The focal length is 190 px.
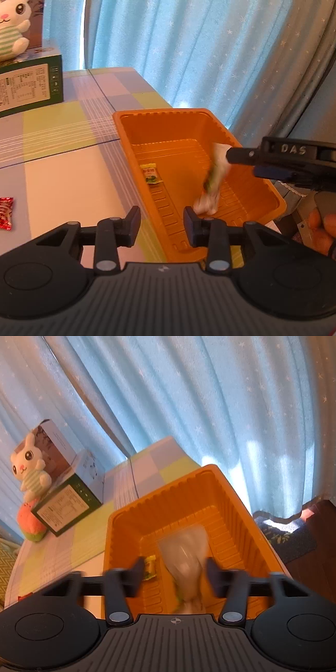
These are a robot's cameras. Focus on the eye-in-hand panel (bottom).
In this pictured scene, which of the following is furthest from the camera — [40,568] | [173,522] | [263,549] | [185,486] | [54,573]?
[40,568]

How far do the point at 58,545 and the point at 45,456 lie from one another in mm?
285

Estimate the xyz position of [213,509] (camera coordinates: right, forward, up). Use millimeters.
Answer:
(81, 336, -9)

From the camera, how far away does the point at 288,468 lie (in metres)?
0.76

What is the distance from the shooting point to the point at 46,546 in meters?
0.55

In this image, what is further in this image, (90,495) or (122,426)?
(122,426)

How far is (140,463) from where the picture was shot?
2.033 feet

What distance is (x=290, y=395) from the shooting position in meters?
0.53

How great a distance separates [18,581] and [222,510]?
0.71 m

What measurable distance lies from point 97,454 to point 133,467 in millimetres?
202

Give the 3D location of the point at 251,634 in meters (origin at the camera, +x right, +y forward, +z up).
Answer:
(0.025, 0.045, -0.039)

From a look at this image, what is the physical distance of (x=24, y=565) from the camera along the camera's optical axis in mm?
549

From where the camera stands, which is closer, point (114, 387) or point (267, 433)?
point (114, 387)

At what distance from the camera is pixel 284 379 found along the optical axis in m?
0.50

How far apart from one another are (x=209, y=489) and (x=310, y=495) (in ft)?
3.15

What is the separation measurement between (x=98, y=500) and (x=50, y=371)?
521mm

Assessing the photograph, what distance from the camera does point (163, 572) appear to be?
29.1 cm

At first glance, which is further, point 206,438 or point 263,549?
point 206,438

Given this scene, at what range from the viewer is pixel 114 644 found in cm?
4.2

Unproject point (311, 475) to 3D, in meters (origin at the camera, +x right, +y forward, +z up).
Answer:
(0.749, 0.809, 0.164)

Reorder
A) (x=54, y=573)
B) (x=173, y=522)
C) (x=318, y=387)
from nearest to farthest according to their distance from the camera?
(x=173, y=522) < (x=54, y=573) < (x=318, y=387)

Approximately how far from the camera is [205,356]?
20.05 inches

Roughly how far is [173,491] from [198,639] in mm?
295
